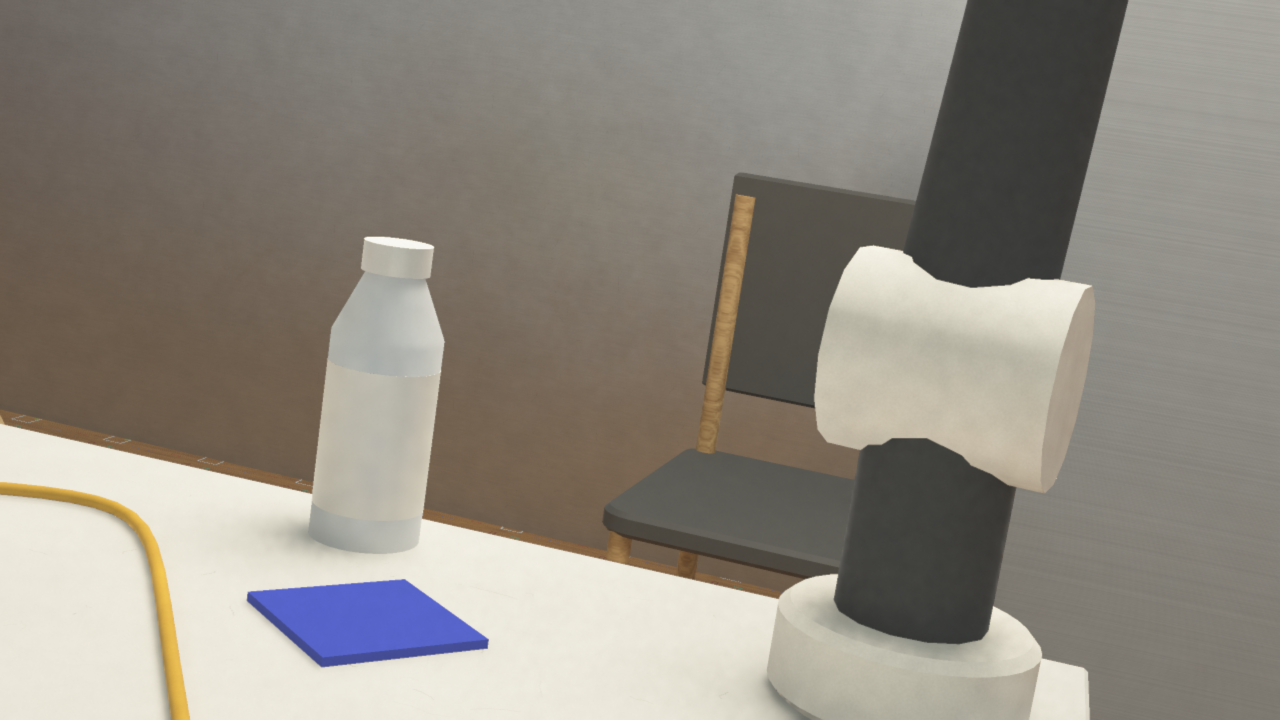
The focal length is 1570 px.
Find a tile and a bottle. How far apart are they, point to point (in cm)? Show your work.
Tile: at (365, 622), depth ≈ 59.1 cm
Bottle: at (379, 405), depth ≈ 67.0 cm
Offset in the image plane ≈ 8.0 cm
Depth offset = 67.0 - 59.1 = 7.9 cm
Distance = sqrt(offset in the image plane^2 + depth offset^2) = sqrt(8.0^2 + 7.9^2) = 11.2 cm
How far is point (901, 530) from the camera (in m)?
0.563
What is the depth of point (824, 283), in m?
2.128
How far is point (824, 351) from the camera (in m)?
0.559
